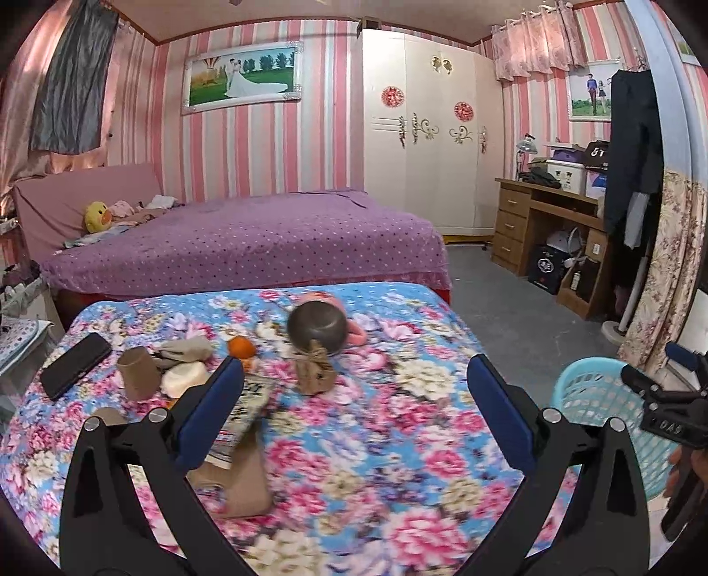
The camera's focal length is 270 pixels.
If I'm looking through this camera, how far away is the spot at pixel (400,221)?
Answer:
About 114.0 centimeters
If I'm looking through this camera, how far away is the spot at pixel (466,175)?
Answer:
About 243.2 centimeters
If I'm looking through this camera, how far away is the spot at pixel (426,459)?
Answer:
About 19.7 centimeters
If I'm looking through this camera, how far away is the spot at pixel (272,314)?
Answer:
About 41.3 centimeters
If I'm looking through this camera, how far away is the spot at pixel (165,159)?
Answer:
About 227.5 centimeters
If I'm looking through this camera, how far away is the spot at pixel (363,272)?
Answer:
About 106.5 centimeters
